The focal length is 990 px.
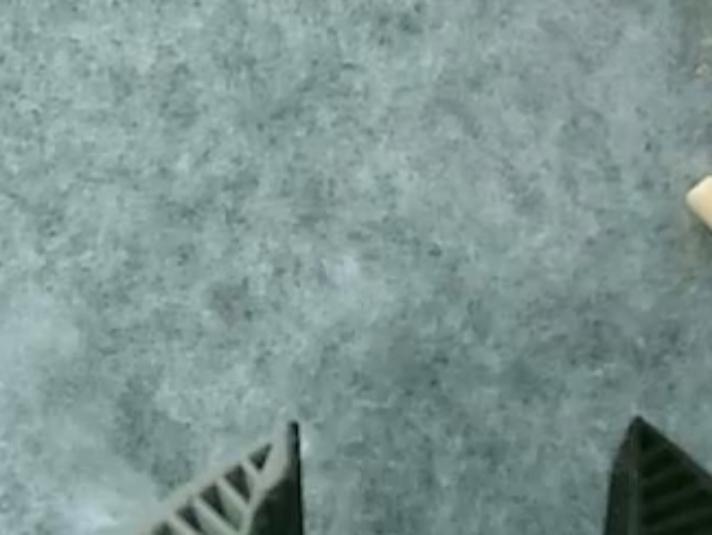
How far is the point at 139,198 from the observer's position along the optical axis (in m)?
0.162

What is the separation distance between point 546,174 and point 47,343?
0.084 m

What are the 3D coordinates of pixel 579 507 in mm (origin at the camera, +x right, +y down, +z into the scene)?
(35, 37, 150)

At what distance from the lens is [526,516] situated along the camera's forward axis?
5.95 inches

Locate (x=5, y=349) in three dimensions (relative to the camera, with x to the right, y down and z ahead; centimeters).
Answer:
(-5.6, 1.3, 16.2)

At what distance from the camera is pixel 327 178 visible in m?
0.159

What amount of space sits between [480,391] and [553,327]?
1.5cm

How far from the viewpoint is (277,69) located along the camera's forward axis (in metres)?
0.162

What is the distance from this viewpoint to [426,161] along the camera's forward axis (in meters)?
0.158

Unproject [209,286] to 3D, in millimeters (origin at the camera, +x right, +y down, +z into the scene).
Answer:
(-23, 3, 160)

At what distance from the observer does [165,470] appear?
15.8 cm

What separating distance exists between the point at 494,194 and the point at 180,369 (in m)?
0.057

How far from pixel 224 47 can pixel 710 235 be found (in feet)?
0.274

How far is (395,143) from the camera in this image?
0.159 meters

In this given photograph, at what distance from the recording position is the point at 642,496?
110mm

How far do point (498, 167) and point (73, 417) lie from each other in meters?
0.078

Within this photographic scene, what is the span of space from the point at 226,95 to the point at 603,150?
0.201 feet

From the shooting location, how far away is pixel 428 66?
16.0 centimetres
